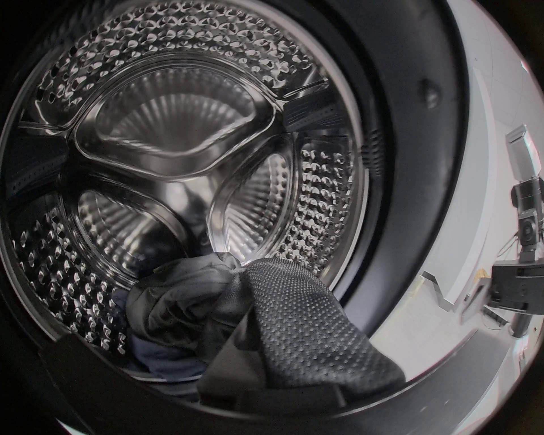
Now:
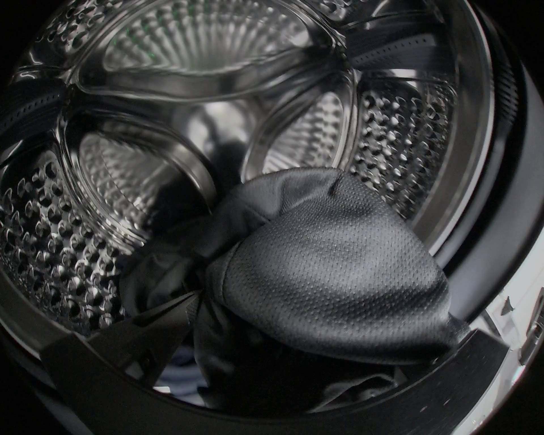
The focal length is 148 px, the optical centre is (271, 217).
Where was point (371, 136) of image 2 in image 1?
[309, 182]
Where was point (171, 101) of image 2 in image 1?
[153, 172]
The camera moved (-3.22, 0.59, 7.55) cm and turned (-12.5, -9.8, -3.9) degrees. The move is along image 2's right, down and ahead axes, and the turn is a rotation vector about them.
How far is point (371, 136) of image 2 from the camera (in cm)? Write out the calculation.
Same point in image 1: (309, 182)
Lens distortion: too large to triangulate
Depth ≈ 22.1 cm
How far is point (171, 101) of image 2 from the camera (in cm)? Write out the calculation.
Same point in image 1: (153, 172)
Lens distortion: too large to triangulate
Depth ≈ 11.5 cm
